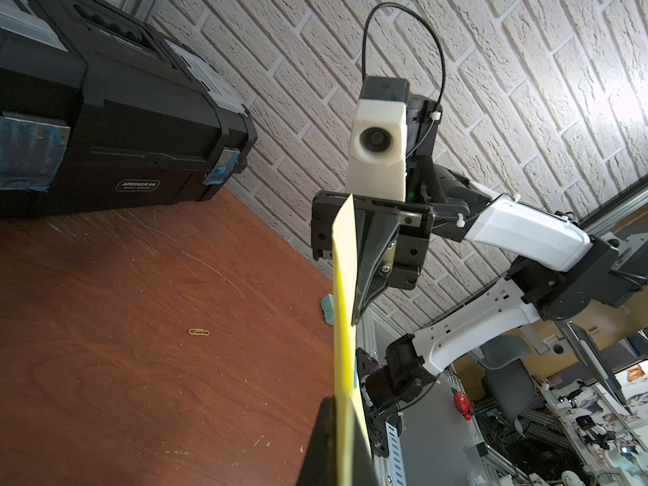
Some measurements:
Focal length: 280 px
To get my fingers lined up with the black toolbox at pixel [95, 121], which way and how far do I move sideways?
Left by 22.8 cm.
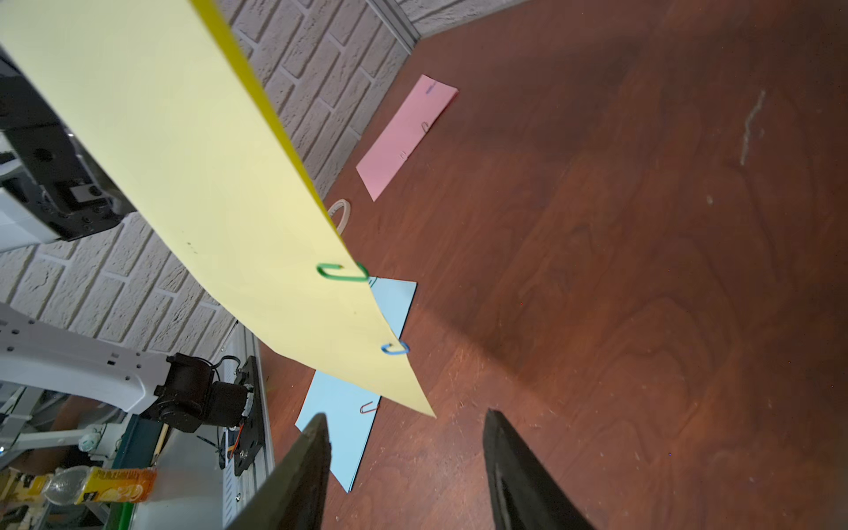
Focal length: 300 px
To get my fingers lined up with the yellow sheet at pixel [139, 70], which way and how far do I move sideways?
Left by 5.7 cm.
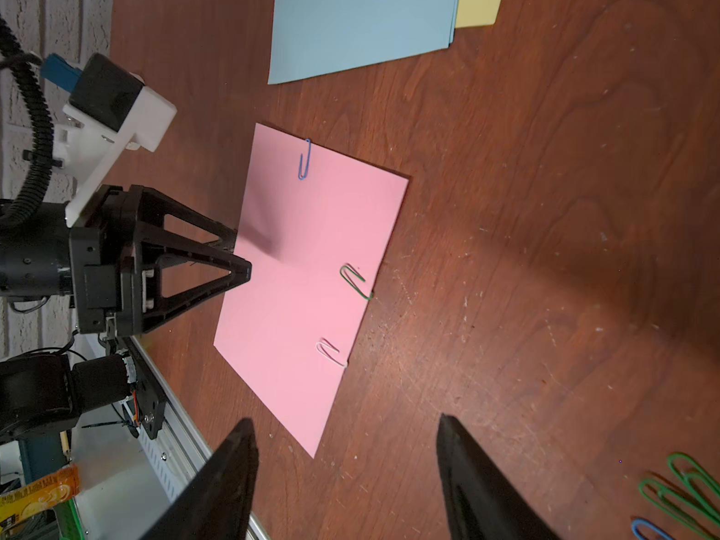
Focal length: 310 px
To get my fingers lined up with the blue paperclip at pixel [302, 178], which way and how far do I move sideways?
Left by 3.7 cm.
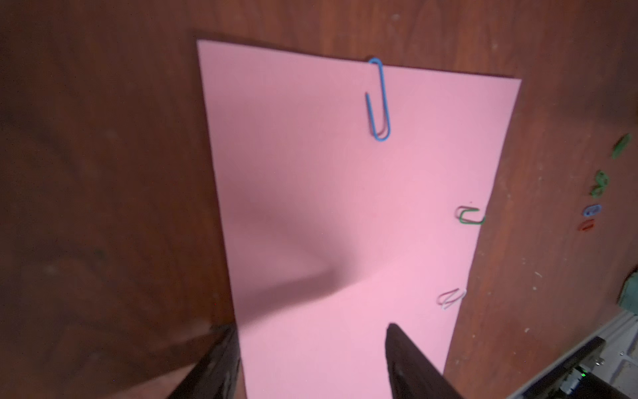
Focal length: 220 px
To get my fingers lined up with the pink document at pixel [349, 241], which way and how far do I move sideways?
Right by 1.6 cm.
